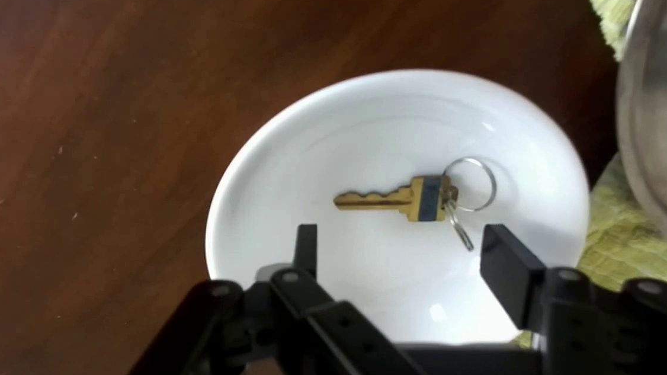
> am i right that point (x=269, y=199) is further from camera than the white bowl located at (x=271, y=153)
Yes.
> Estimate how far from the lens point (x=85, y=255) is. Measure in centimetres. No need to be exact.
Approximately 18 cm.
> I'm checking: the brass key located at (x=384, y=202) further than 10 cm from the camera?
Yes.
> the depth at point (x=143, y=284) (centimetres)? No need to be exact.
Approximately 19 cm.
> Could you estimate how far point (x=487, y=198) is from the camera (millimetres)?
Approximately 168 mm.
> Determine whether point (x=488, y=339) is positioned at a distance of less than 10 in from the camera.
Yes.
